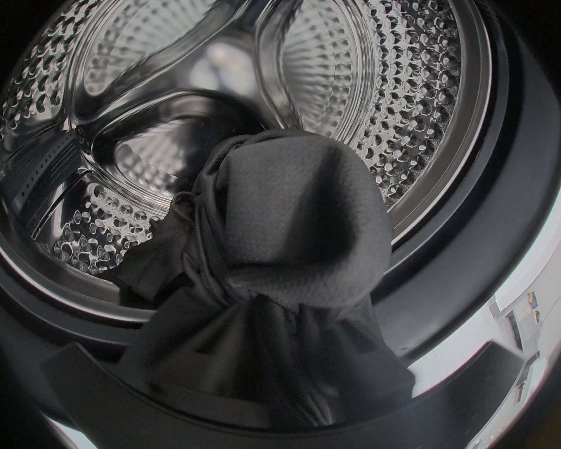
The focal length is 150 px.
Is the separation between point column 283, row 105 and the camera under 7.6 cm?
Nope
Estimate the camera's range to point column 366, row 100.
19.9 cm
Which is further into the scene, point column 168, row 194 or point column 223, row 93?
Point column 168, row 194
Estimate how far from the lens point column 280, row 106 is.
17.8 cm
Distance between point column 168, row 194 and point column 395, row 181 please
37.6 cm
